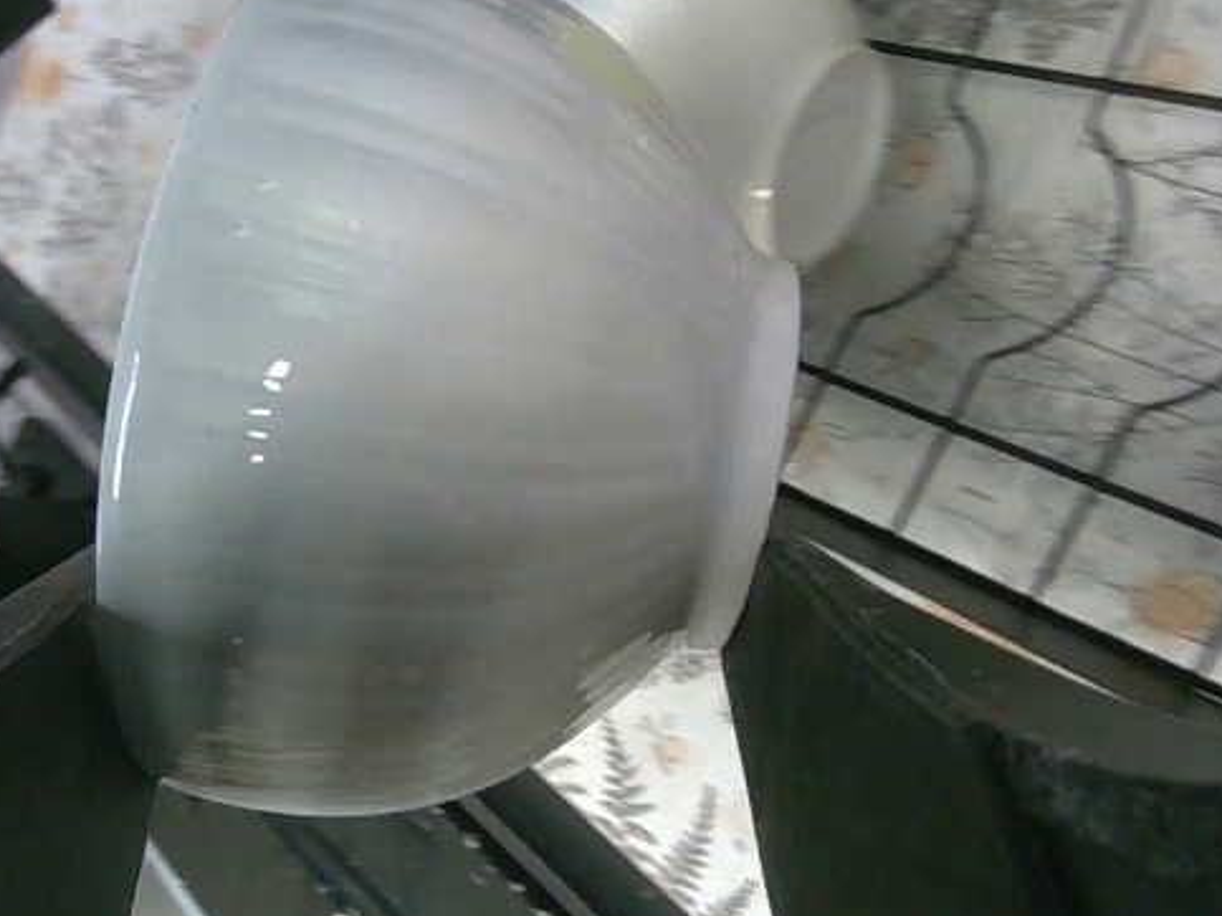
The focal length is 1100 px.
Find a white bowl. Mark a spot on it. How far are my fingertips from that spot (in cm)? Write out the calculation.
Where the fingertips would meet: at (449, 529), depth ≈ 14.9 cm
White bowl: at (456, 342), depth ≈ 10.1 cm
Ahead = object depth − fingertip depth = 10.1 − 14.9 = -4.8 cm
Right of the fingertips ≈ 0.1 cm
Down from the fingertips ≈ -2.3 cm
Distance = √(ahead² + right² + down²) = √((-4.8)² + 0.1² + (-2.3)²) = 5.3 cm
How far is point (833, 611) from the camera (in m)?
0.10
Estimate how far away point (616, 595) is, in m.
0.12
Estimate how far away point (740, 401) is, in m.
0.12
